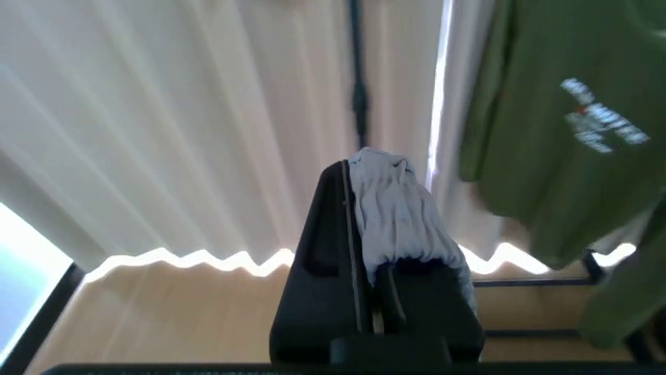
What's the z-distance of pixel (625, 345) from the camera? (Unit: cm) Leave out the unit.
96
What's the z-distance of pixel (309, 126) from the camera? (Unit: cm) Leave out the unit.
87
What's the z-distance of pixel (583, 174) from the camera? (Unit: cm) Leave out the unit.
60
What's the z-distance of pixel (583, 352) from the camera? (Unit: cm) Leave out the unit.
98
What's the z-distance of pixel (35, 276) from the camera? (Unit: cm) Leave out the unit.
133
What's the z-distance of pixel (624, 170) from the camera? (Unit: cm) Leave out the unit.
53
